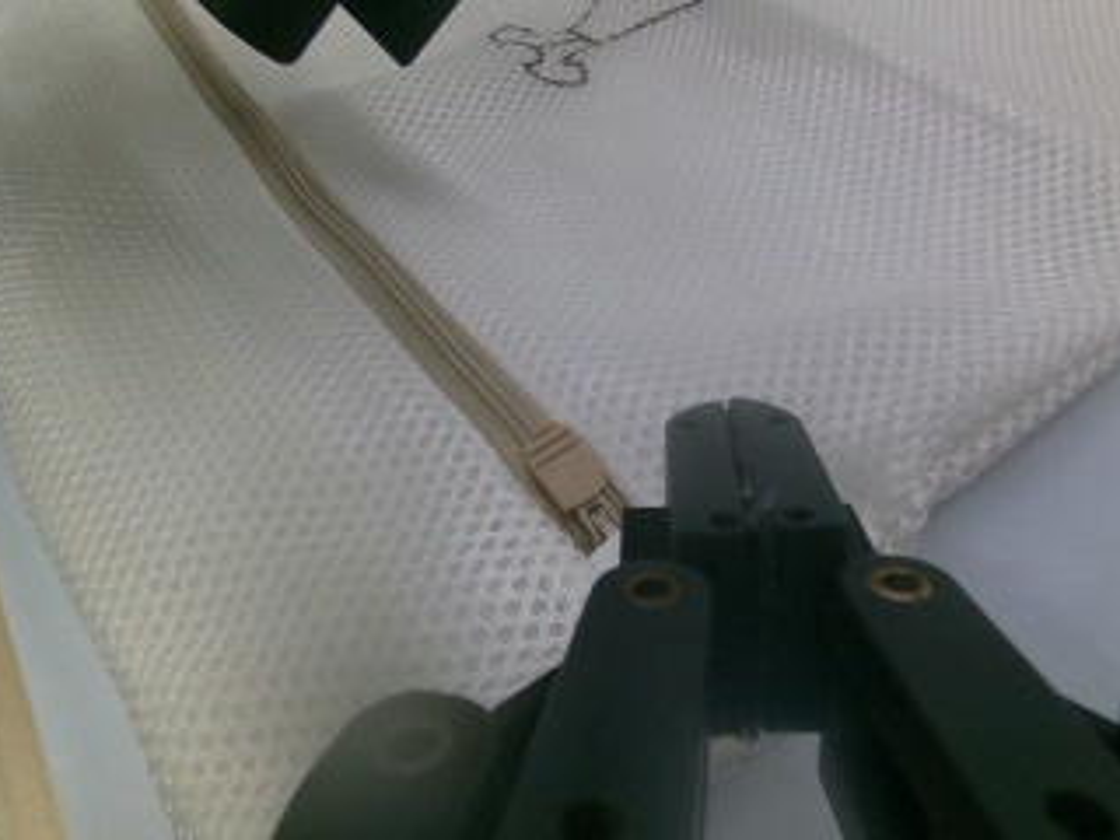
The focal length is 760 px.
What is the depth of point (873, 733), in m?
0.066
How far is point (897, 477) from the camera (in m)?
0.121
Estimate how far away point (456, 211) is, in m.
0.199
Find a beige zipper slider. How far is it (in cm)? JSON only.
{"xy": [565, 467], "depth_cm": 12.5}
